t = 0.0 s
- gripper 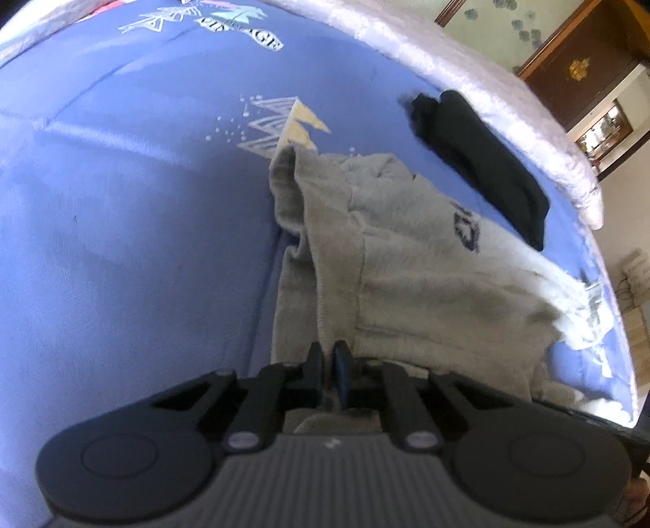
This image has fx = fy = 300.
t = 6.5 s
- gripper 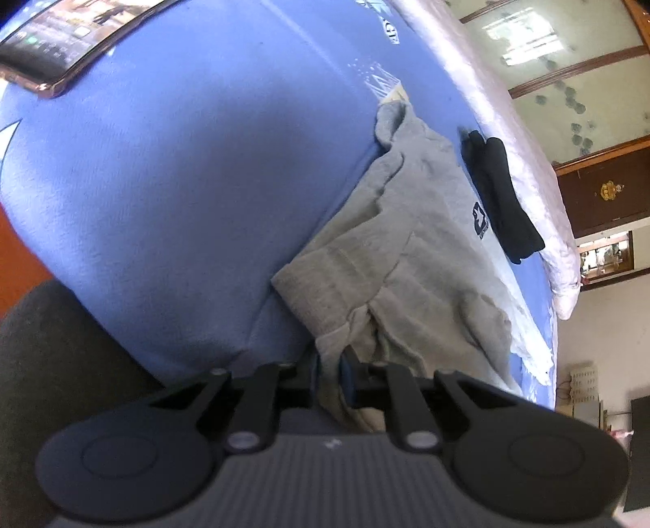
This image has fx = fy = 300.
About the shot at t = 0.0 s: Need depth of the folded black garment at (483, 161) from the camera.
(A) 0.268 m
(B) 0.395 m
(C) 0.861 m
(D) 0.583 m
B
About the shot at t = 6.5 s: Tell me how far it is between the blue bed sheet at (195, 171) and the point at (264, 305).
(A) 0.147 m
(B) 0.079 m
B
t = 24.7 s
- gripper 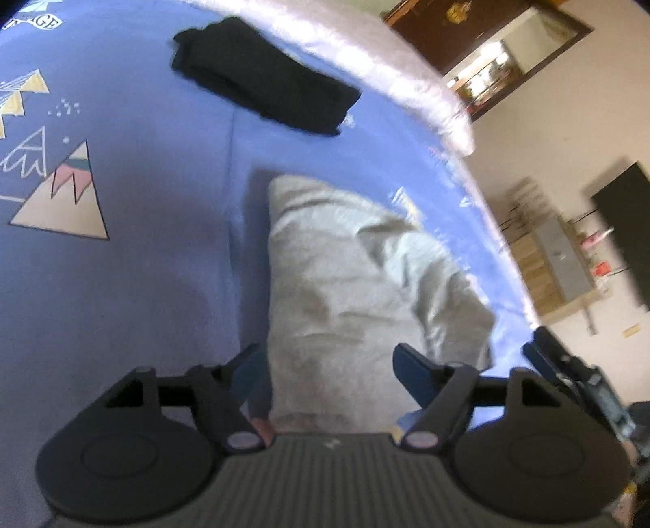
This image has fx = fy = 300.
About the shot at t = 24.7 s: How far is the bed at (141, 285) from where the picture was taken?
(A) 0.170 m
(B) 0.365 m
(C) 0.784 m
A
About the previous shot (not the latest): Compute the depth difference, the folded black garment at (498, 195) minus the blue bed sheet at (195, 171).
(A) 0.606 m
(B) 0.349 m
B
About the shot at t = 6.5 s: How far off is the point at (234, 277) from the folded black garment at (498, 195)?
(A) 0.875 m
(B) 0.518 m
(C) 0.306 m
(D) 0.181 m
B
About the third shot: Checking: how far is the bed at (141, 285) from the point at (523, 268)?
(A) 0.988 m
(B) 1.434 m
B
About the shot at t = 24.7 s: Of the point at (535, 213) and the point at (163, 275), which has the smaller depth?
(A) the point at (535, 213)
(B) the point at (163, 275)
B
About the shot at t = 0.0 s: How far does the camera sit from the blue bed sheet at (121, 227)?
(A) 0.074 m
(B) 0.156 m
B
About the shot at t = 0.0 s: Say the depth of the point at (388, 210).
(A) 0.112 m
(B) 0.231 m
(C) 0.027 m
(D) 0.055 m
B
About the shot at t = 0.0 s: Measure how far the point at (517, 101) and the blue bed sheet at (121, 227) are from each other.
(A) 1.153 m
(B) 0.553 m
A
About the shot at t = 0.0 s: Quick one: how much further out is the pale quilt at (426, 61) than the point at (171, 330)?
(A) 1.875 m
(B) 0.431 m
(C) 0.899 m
B
